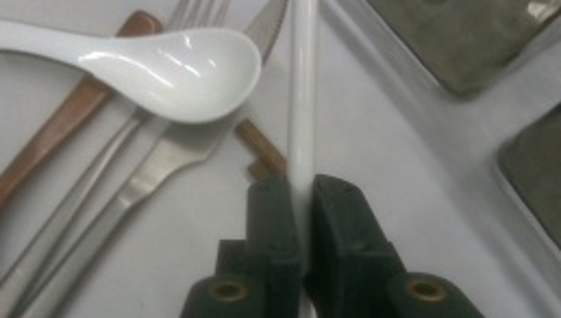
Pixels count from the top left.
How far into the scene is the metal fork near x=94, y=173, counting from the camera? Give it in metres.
Estimated at 0.184 metres.
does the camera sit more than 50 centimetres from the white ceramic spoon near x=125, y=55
no
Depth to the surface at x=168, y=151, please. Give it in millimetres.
It's roughly 191 millimetres from the lens.
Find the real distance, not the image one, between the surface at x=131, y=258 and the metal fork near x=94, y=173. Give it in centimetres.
roughly 3.7 centimetres
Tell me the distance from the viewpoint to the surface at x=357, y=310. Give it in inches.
2.7 inches.
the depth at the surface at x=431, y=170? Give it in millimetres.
The surface at x=431, y=170 sits about 202 millimetres away.
